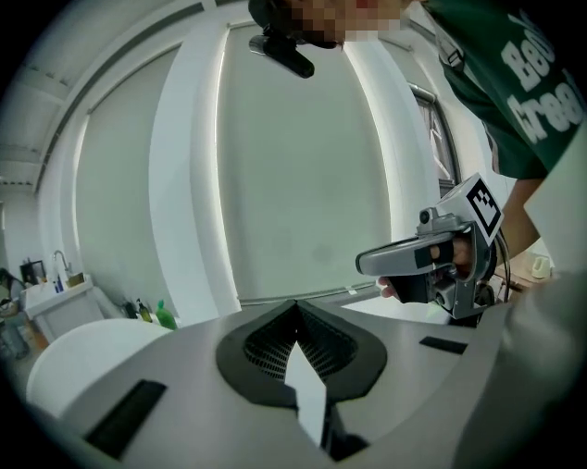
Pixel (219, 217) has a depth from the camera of 54.5 centimeters.
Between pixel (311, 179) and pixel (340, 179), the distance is 12.2 centimeters.
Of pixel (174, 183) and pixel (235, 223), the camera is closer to pixel (174, 183).
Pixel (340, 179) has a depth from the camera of 54.4 centimeters.
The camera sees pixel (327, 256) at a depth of 58.2 centimeters.
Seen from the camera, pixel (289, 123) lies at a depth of 50.4 centimeters.
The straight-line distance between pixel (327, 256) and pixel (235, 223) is 40.9 centimeters.
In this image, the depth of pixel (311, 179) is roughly 54.0 centimeters.
